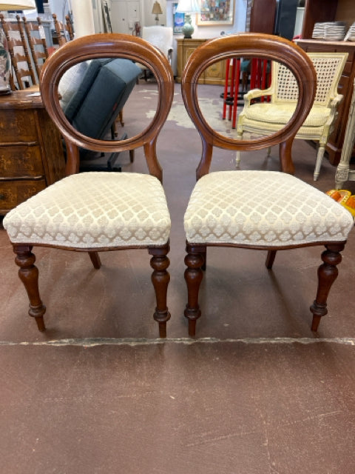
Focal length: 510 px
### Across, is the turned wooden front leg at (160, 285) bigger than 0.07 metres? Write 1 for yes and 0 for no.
0

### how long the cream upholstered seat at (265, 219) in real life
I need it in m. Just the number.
0.5

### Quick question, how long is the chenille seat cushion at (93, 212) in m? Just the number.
0.5

